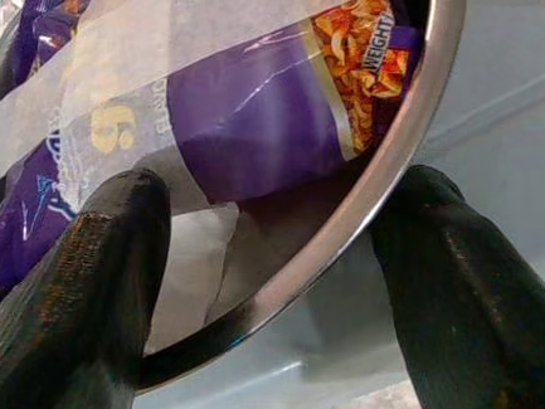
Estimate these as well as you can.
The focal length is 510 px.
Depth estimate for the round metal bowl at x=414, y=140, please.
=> Its depth is about 8.0 cm.
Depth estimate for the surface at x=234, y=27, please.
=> Its depth is about 10.5 cm.
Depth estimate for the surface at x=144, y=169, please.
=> Its depth is about 10.6 cm.
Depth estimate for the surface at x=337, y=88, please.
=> Its depth is about 9.2 cm.
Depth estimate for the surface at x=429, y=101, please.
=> Its depth is about 8.2 cm.
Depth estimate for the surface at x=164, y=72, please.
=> Its depth is about 11.0 cm.
